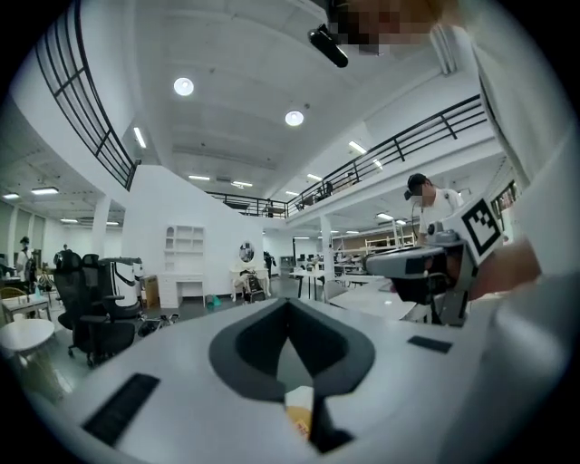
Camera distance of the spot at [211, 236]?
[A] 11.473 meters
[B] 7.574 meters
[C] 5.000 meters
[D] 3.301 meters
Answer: D
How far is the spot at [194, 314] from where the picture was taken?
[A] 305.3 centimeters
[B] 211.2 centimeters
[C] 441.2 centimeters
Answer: B
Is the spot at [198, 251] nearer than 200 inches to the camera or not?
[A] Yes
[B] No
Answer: A
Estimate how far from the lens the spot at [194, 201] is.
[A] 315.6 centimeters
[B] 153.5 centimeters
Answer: A
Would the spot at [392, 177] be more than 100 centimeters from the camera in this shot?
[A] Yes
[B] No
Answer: A
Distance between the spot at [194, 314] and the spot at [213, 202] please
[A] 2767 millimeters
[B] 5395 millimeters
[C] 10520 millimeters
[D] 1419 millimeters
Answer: A
